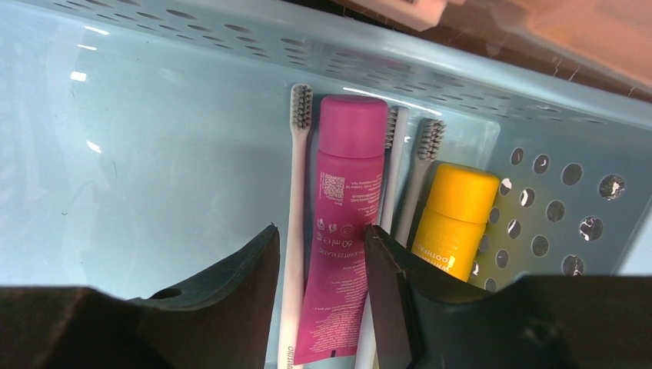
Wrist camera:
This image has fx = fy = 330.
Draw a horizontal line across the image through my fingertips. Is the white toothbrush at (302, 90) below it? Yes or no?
no
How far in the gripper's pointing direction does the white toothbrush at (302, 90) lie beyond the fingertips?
5.1 centimetres
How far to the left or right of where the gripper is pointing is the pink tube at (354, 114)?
right by 1.9 centimetres
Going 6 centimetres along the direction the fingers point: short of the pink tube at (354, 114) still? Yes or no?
no
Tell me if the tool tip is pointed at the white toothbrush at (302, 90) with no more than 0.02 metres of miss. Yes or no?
no
